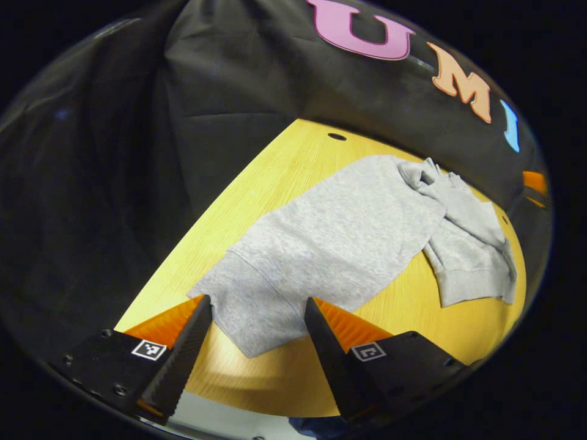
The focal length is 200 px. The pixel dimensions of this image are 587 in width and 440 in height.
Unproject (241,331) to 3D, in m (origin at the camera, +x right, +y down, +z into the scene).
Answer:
(-0.034, 0.093, 0.118)

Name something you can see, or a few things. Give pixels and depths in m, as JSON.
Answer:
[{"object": "gray sweater", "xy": [350, 238], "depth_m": 0.208}, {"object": "yellow wooden table", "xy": [288, 159], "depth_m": 0.329}]

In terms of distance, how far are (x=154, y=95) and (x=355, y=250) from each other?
57.7 cm

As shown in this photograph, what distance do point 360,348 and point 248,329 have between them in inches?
3.37

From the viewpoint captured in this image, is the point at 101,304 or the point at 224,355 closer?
the point at 224,355

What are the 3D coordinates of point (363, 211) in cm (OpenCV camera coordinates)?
(9.3, -1.2, 24.8)

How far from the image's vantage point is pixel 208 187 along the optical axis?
646mm

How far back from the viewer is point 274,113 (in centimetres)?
52.3

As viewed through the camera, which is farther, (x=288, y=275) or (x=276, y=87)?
(x=276, y=87)

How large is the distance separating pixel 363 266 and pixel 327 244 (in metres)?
0.045

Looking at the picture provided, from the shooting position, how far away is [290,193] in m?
0.256

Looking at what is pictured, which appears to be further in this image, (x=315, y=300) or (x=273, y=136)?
(x=273, y=136)

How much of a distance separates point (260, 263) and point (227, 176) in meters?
0.553

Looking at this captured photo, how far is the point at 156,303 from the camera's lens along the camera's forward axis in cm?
11.3

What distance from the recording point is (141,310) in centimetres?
10.4

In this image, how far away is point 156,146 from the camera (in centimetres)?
40.6

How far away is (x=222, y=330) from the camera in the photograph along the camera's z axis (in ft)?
0.380

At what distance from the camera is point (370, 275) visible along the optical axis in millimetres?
175
